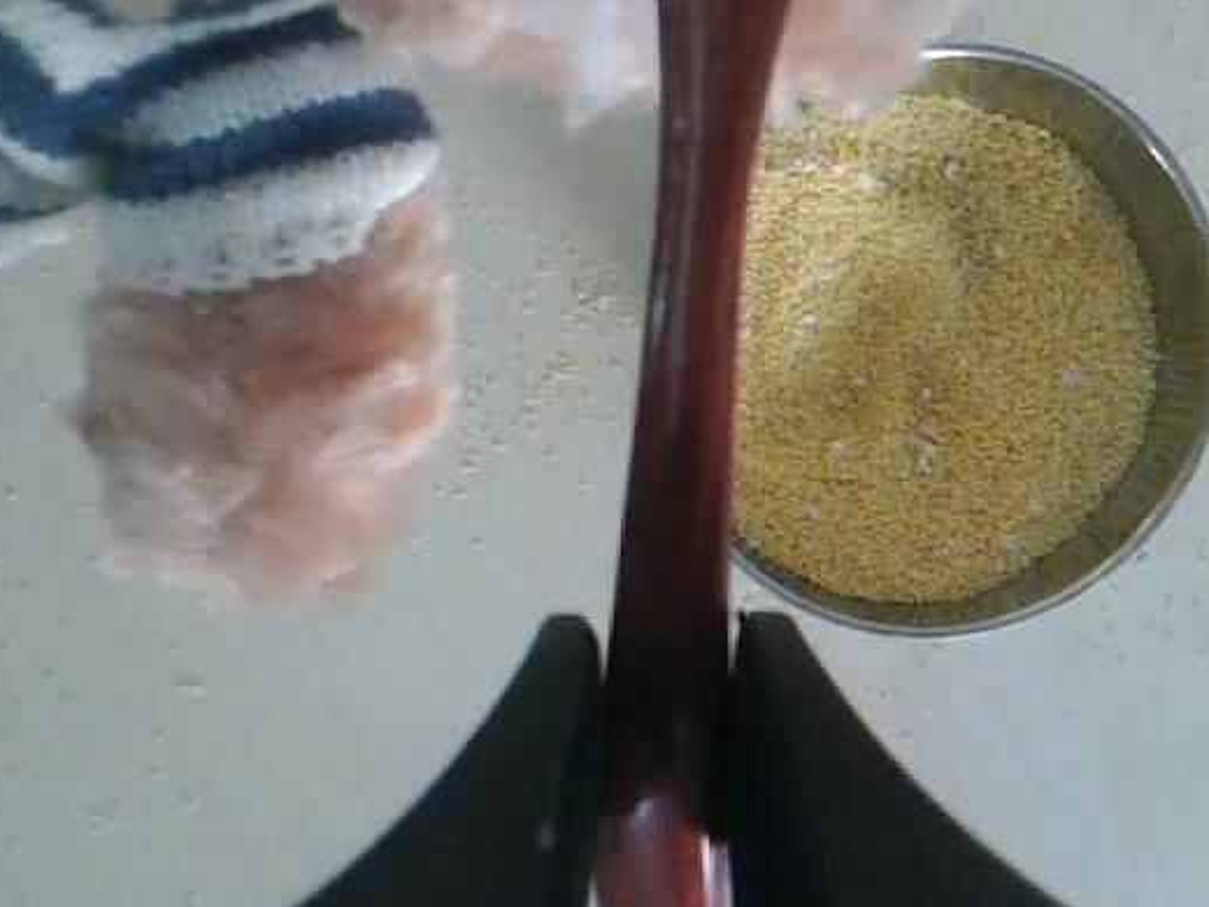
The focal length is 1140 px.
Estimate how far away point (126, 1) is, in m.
0.107
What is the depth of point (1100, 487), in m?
0.291
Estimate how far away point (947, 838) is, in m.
0.078
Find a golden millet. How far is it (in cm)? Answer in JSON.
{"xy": [947, 350], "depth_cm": 29.8}
